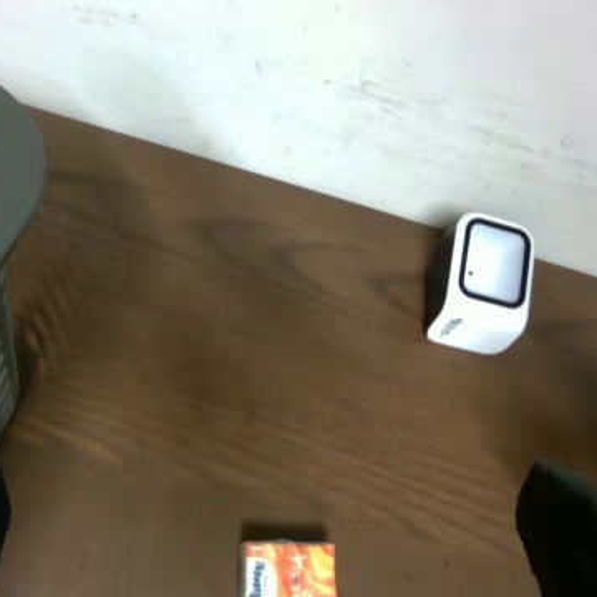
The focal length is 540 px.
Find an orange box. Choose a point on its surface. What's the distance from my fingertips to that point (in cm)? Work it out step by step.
Where the fingertips would meet: pixel (254, 490), depth ≈ 9.5 cm
Orange box: pixel (291, 569), depth ≈ 40.4 cm
Ahead = object depth − fingertip depth = 40.4 − 9.5 = 30.9 cm
Right of the fingertips ≈ 2.5 cm
Down from the fingertips ≈ 17.0 cm
Distance = √(ahead² + right² + down²) = √(30.9² + 2.5² + 17.0²) = 35.4 cm
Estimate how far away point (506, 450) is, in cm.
52.6
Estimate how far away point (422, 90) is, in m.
0.503
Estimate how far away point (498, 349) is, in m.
0.557
